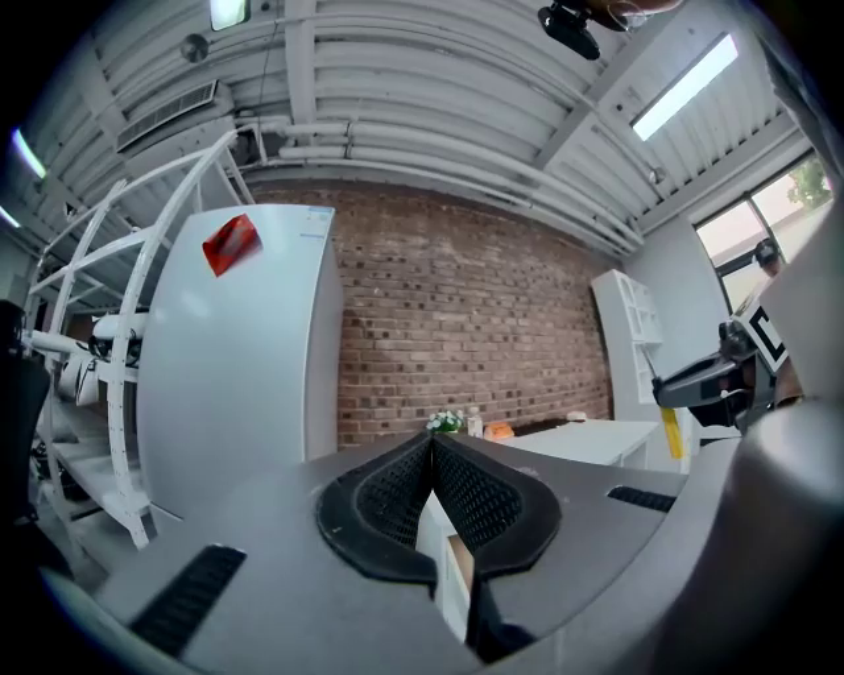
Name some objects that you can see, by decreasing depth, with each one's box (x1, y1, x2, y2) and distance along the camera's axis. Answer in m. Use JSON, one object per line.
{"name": "orange object", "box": [484, 422, 514, 440], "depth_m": 0.967}
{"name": "white bottle", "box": [467, 406, 483, 438], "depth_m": 0.945}
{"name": "white flower plant", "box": [426, 410, 466, 432], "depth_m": 0.902}

